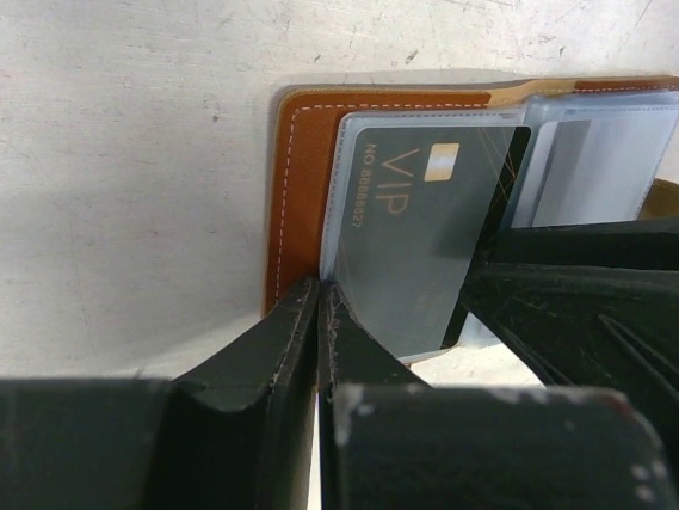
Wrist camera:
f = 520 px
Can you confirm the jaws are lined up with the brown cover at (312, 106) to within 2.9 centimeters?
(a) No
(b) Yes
(a)
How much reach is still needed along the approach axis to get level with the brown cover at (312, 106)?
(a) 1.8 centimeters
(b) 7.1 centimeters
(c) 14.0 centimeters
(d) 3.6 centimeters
(a)
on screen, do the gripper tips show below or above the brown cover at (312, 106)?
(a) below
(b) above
(a)
